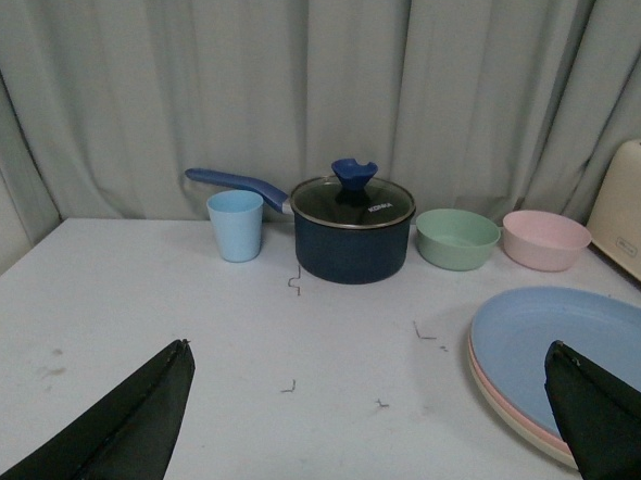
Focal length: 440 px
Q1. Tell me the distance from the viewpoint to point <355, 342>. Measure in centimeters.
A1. About 47.8 centimeters.

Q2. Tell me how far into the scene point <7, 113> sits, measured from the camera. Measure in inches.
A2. Estimated at 23.2 inches.

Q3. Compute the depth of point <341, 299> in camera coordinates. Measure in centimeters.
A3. 55.1 centimeters or so.

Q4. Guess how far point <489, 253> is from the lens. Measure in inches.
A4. Looks like 23.8 inches.

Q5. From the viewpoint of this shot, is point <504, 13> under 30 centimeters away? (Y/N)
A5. N

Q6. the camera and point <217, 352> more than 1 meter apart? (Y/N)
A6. N

